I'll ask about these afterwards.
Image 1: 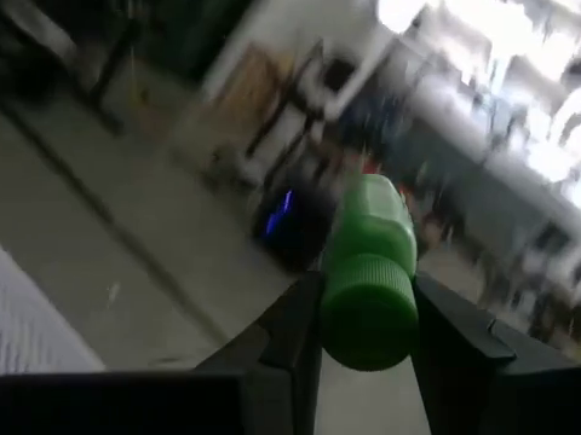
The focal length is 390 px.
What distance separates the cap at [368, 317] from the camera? approx. 0.3 ft
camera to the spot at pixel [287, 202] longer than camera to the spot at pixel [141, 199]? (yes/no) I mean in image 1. yes
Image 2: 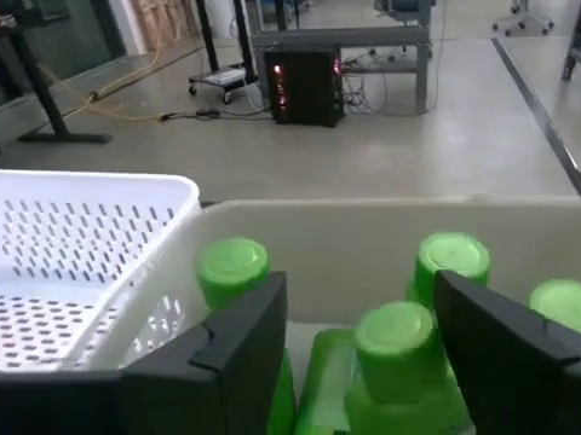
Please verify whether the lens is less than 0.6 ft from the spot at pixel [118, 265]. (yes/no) no
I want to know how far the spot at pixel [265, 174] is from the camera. approx. 7.1 ft
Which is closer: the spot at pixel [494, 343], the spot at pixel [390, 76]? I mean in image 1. the spot at pixel [494, 343]
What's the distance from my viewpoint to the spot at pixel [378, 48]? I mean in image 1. approx. 11.9 ft
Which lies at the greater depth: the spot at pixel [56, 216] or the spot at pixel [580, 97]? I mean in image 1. the spot at pixel [580, 97]
